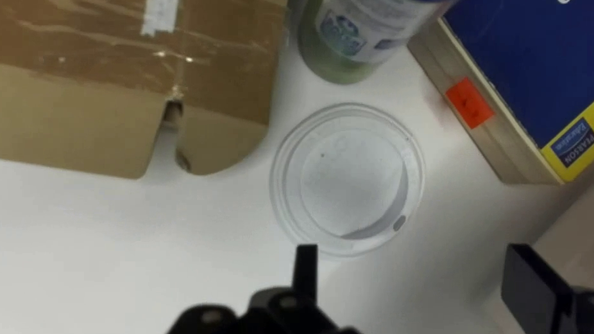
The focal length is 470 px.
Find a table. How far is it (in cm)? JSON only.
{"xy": [70, 259], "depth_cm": 25.7}
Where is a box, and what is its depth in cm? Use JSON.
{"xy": [217, 67], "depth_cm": 20.8}
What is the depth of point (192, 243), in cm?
26.7
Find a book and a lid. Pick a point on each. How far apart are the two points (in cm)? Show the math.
Book: pixel (583, 61), depth ≈ 25.5 cm
Lid: pixel (351, 176), depth ≈ 27.9 cm
Offset in the image plane ≈ 13.7 cm
Depth offset = 27.9 - 25.5 = 2.4 cm
Distance = sqrt(offset in the image plane^2 + depth offset^2) = sqrt(13.7^2 + 2.4^2) = 13.9 cm
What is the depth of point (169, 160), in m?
0.26
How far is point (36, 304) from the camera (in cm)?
25.7
